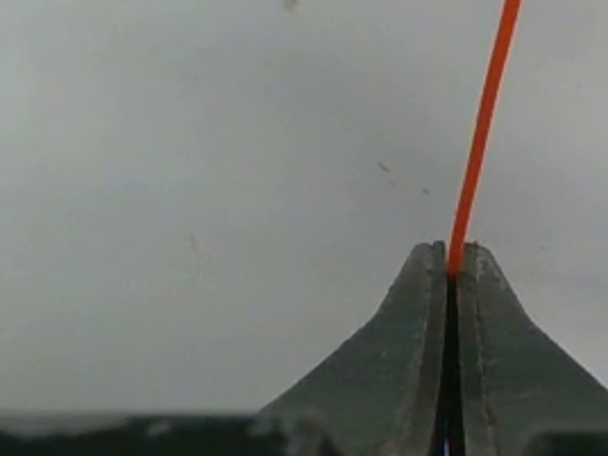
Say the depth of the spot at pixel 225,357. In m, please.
0.266 m.

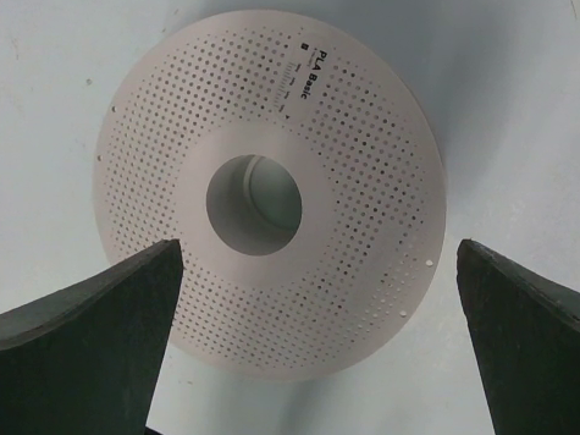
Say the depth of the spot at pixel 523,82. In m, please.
0.260 m.

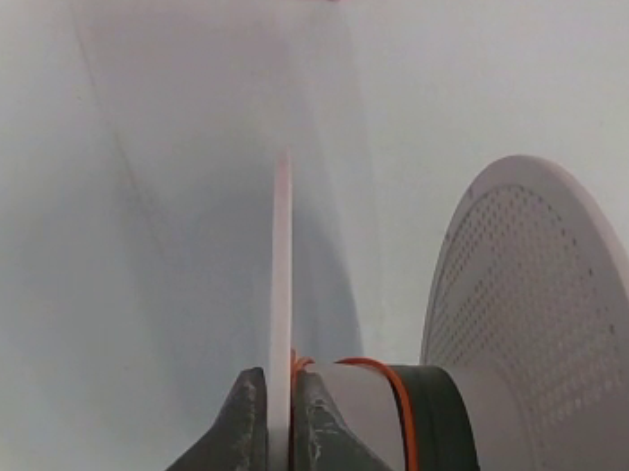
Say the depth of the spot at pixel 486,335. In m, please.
0.180 m.

